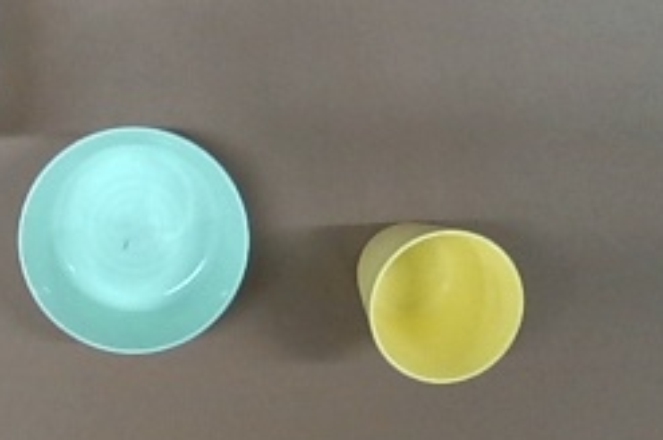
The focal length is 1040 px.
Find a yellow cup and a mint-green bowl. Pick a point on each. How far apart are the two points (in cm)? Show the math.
Yellow cup: pixel (444, 304), depth ≈ 57.2 cm
Mint-green bowl: pixel (138, 242), depth ≈ 58.2 cm
Gap across the image ≈ 17.2 cm
Depth gap = 58.2 − 57.2 = 1.0 cm
Straight-line distance = √(gap across the image² + depth gap²) = √(17.2² + 1.0²) = 17.2 cm
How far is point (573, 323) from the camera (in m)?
0.597
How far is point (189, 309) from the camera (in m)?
0.567
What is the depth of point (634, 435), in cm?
60.7
